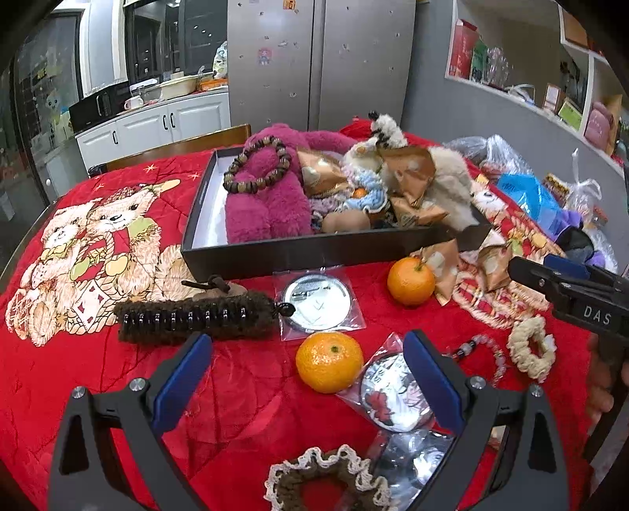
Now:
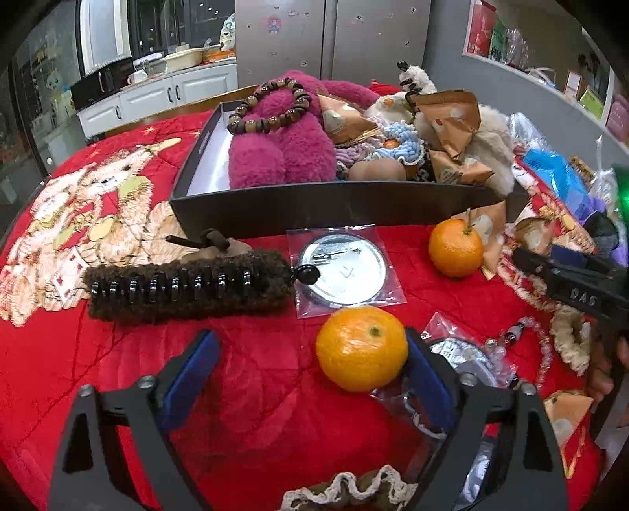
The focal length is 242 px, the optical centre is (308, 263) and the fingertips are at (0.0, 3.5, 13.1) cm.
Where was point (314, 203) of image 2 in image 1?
[293, 251]
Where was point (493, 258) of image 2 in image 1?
[447, 287]
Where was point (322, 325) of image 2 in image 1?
[300, 345]
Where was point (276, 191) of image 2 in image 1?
[263, 244]
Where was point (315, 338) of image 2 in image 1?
[294, 354]
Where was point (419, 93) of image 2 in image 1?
[387, 142]
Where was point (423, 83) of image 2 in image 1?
[390, 132]
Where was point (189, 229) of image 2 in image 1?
[197, 274]
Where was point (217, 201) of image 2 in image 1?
[218, 252]
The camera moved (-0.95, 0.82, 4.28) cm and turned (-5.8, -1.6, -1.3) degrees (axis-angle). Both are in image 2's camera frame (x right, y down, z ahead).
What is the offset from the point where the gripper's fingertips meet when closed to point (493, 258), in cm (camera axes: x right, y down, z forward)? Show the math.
In image 1: (447, 287)
Lens distortion: too large to triangulate
Depth by eye: about 13.9 cm
Right of the camera: about 13.6 cm
Down from the camera: about -0.3 cm
Offset = (right, down, depth) - fingertips = (13.6, -0.3, 13.9) - (0.0, 3.5, 13.1) = (13.6, -3.8, 0.8) cm
Between the fingers? no
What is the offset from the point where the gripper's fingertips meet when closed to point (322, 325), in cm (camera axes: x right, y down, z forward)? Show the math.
In image 1: (300, 345)
Lens distortion: small
Corrected for the turn = (300, 345) rotated by (5.8, 1.6, 1.3) degrees = (305, 318)
Shift in x = 305 - 322 = -17 px
Pixels from centre = 305 - 308 = -3 px
Depth = (focal length * move right - pixels from centre * move ahead) / shift = (242 * (-0.95) - (-3) * 4.28) / (-17) = (-229.9 - (-12.84)) / (-17) = -217.06 / (-17) = 12.8 cm
Right of the camera = (x - centre x) * depth / focal length = (322 - 308) * 12.8 / 242 = 0.7 cm
Down from the camera = (y - centre y) * depth / focal length = (325 - 263) * 12.8 / 242 = 3.3 cm
Offset = (right, down, depth) - fingertips = (0.7, 3.3, 12.8) - (0.0, 3.5, 13.1) = (0.7, -0.2, -0.3) cm
Between the fingers? yes
